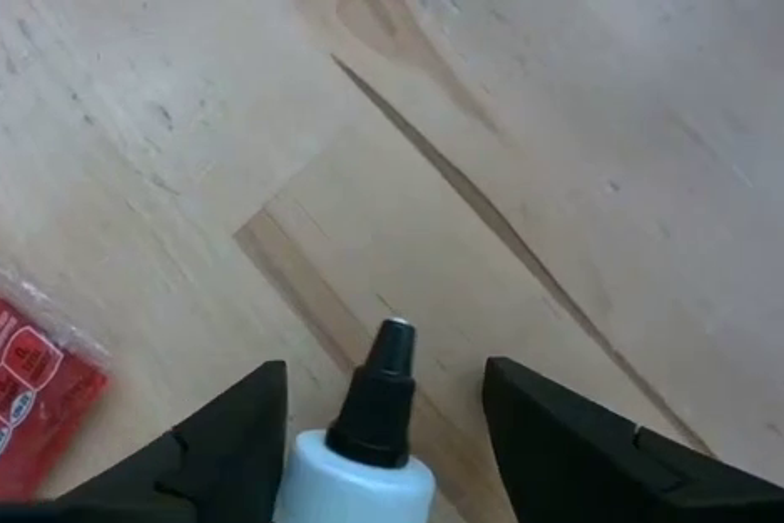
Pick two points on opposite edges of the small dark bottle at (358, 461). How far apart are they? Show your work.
True size ~ 2.5 cm
Edges: (290, 457), (425, 466)
Size in pixels = sqrt((425 - 290)**2 + (466 - 457)**2) = 135 px
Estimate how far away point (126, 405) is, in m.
0.129
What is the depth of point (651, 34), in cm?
10.6
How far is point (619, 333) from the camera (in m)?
0.105
